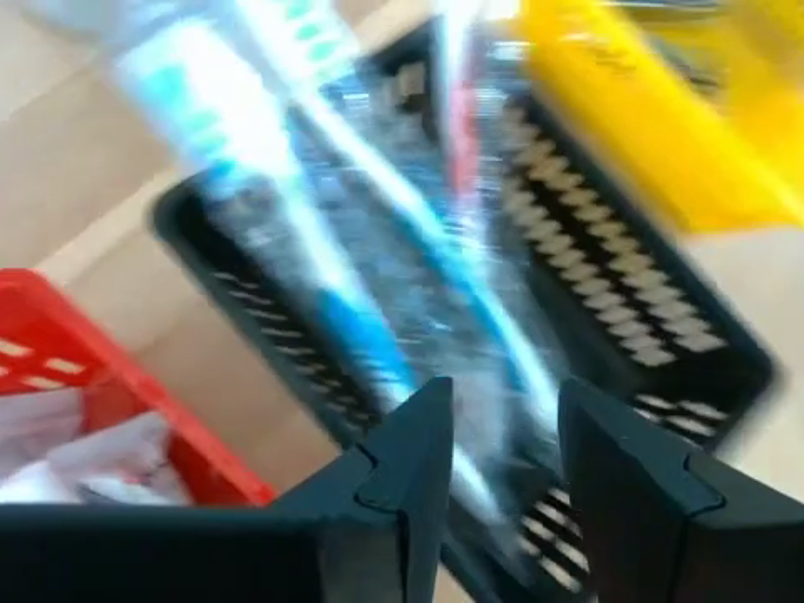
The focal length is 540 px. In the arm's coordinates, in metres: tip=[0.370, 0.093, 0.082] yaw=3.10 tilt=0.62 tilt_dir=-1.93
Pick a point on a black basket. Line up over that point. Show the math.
Black basket: pixel (655, 342)
Spot straight below the gripper: (428, 417)
Error right in the picture ≈ 0.076 m
Error up in the picture ≈ 0.025 m
Picture right, in the arm's axes = (cos(yaw), sin(yaw)) = (cos(3.10), sin(3.10)) = (-0.999, 0.042)
Picture up, in the arm's axes = (-sin(yaw), cos(yaw)) = (-0.042, -0.999)
Move = error right · picture right + error up · picture up = 0.076 · (-0.999, 0.042) + 0.025 · (-0.042, -0.999) = (-0.077, -0.022) m
Goal = tip + move = (0.370, 0.093) + (-0.077, -0.022) = (0.293, 0.071) m
Distance to move = √((-0.077)² + (-0.022)²) = 0.080 m
Lined up to begin with (within 0.02 m)? 0.080 ≥ 0.02, so no
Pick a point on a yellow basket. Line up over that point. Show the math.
Yellow basket: pixel (707, 158)
Spot straight below the gripper: (428, 417)
Error right in the picture ≈ 0.088 m
Error up in the picture ≈ 0.086 m
Picture right, in the arm's axes = (cos(yaw), sin(yaw)) = (cos(3.10), sin(3.10)) = (-0.999, 0.042)
Picture up, in the arm's axes = (-sin(yaw), cos(yaw)) = (-0.042, -0.999)
Move = error right · picture right + error up · picture up = 0.088 · (-0.999, 0.042) + 0.086 · (-0.042, -0.999) = (-0.092, -0.082) m
Goal = tip + move = (0.370, 0.093) + (-0.092, -0.082) = (0.278, 0.011) m
Distance to move = √((-0.092)² + (-0.082)²) = 0.123 m
Lined up to begin with (within 0.02 m)? 0.123 ≥ 0.02, so no
